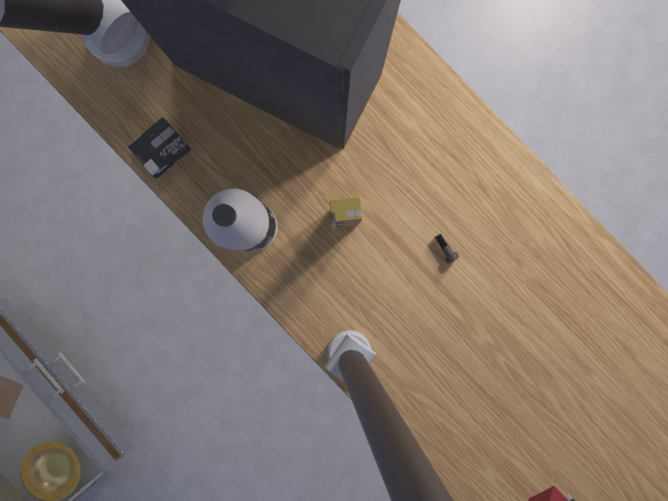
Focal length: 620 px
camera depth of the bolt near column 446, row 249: 1111 millimetres.
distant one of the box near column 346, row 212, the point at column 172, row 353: The point at column 172, row 353.
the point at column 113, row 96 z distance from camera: 1134 millimetres.
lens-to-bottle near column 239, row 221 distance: 849 millimetres.
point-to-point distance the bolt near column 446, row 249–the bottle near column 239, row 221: 423 millimetres.
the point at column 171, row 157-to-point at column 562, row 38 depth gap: 985 millimetres.
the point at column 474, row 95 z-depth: 1135 millimetres.
